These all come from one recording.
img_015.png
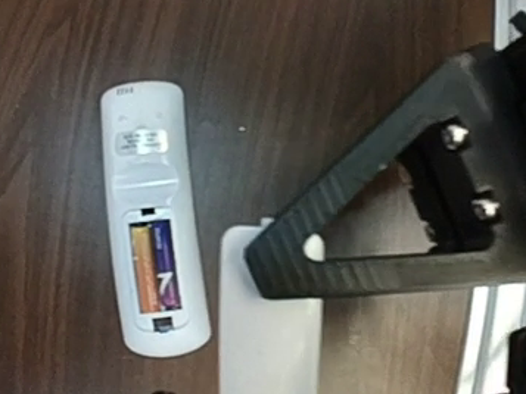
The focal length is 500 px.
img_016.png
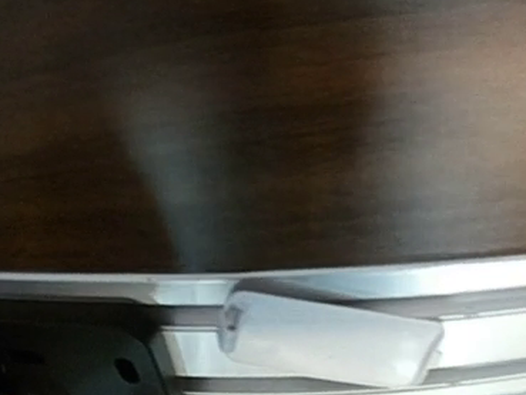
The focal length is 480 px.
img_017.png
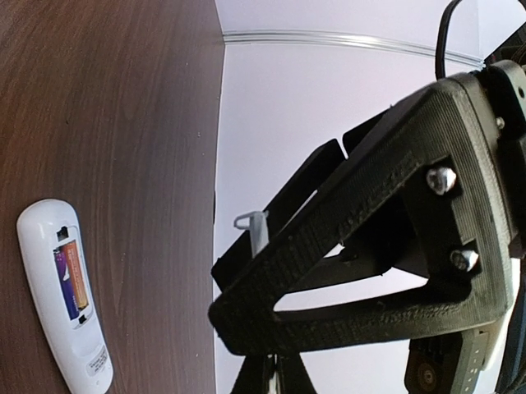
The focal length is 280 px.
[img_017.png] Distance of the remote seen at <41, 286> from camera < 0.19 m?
yes

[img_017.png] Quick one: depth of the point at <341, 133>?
Approximately 0.726 m.

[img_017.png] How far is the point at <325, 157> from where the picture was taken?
0.115 m, roughly.

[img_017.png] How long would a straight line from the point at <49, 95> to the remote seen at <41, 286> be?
About 0.113 m.

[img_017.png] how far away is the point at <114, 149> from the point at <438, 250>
About 0.240 m.

